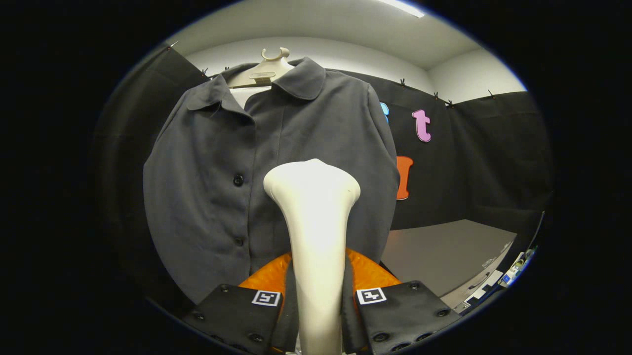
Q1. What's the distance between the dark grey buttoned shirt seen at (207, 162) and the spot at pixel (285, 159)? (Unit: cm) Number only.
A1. 12.8

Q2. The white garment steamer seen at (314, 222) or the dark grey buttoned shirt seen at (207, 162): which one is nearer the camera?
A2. white garment steamer

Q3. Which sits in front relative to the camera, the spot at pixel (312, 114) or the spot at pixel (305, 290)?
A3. spot at pixel (305, 290)

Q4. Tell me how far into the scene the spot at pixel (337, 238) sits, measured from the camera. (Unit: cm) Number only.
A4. 11.4

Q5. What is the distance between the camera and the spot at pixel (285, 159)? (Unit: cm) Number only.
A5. 21.7

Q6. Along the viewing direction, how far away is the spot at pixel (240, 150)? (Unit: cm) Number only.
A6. 21.0

